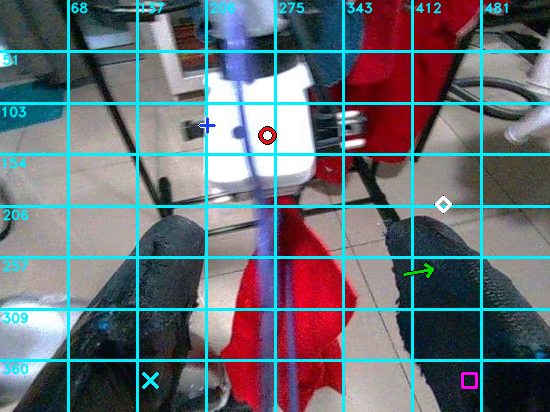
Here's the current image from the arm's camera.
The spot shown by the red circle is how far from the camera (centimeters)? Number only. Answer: 17.6
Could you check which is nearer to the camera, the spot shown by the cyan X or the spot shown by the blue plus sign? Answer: spot shown by the cyan X
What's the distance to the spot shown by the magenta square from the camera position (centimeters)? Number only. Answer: 6.6
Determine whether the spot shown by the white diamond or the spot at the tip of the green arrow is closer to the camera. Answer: spot at the tip of the green arrow
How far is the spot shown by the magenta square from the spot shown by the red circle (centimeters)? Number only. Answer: 13.4
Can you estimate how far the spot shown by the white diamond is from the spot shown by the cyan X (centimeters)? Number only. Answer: 114.5
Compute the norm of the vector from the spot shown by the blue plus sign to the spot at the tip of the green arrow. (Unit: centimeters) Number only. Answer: 13.7
